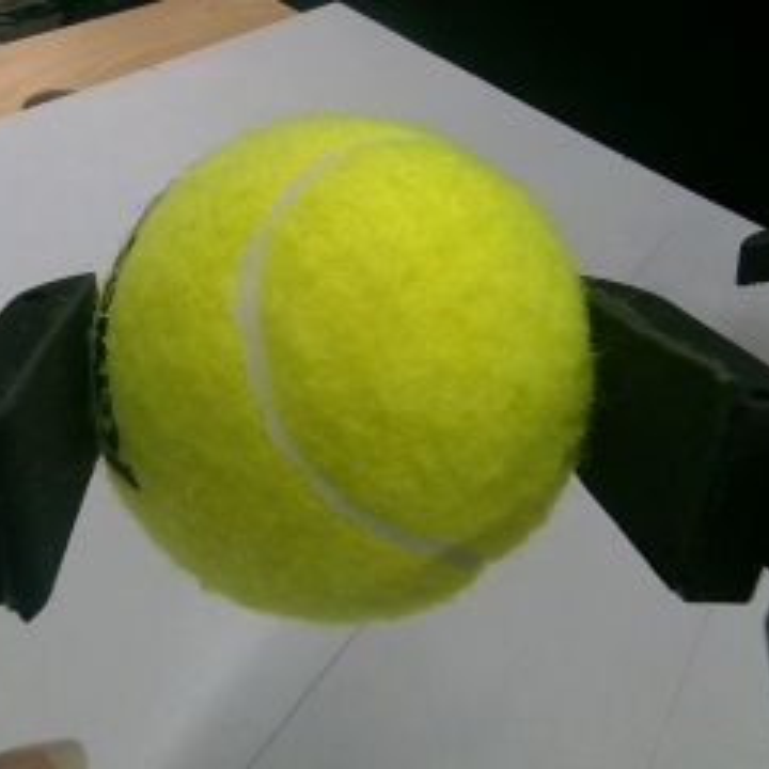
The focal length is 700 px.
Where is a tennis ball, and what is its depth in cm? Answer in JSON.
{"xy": [344, 363], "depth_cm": 7.8}
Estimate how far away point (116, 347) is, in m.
0.09
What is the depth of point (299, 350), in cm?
7.8
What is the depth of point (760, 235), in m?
0.31
